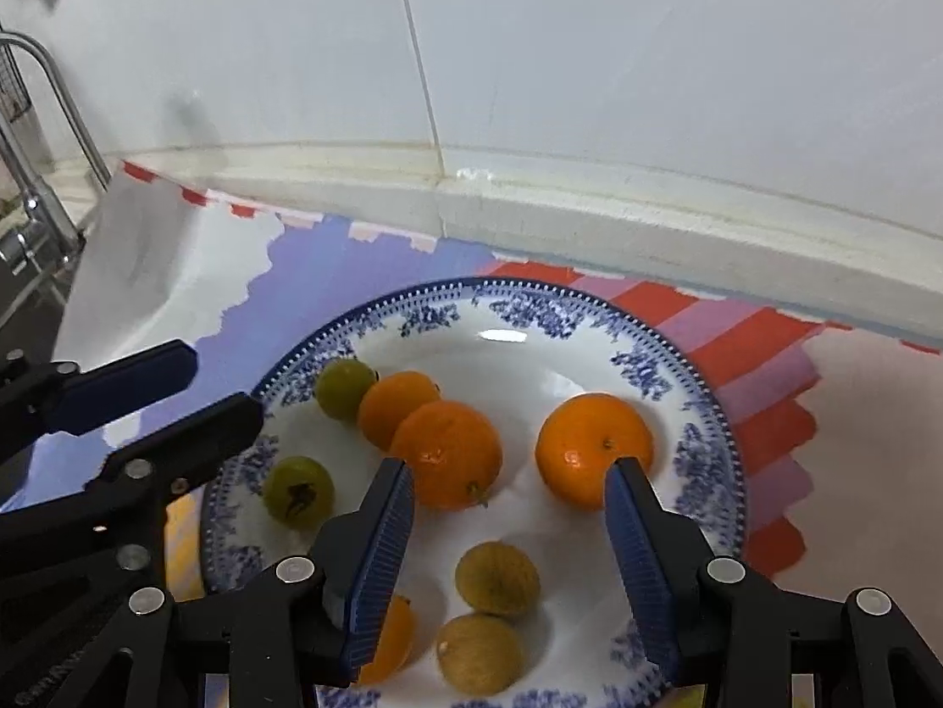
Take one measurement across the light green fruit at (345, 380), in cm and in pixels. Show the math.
Actual span: about 2.7 cm
Endpoints: (328, 414), (357, 359)
Apparent span = sqrt((357 - 328)^2 + (414 - 359)^2) = 62 px
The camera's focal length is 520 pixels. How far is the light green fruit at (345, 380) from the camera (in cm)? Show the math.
Depth = focal length * actual span / apparent span = 520 * 2.7 / 62 = 22.6 cm
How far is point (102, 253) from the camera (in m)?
0.275
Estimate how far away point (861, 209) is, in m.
0.193
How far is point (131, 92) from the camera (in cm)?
33.7
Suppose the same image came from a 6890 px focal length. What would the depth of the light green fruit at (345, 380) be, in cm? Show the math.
Depth = focal length * actual span / apparent span = 6890 * 2.7 / 62 = 300.0 cm
